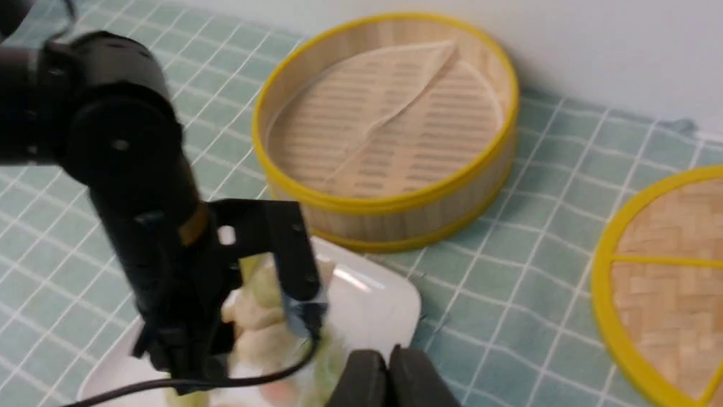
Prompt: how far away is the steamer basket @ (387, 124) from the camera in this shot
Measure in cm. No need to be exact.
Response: roughly 68cm

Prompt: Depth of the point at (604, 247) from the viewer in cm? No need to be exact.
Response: roughly 56cm

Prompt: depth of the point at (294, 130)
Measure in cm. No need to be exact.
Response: roughly 69cm

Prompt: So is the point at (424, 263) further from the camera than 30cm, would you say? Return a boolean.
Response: true

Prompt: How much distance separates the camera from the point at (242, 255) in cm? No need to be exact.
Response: roughly 40cm

